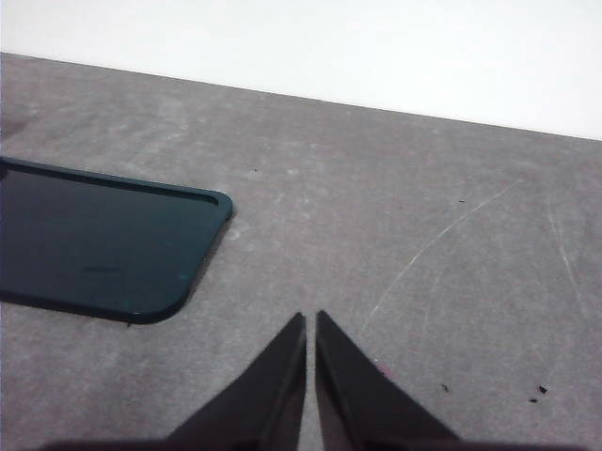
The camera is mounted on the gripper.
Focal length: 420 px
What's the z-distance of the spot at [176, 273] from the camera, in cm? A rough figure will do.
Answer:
30
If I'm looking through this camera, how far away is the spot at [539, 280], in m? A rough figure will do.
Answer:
0.35
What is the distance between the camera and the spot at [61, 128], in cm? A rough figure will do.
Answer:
49
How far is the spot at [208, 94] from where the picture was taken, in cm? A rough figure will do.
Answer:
65
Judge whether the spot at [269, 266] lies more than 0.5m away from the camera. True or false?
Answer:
false
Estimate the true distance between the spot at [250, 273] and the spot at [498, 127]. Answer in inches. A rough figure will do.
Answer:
21
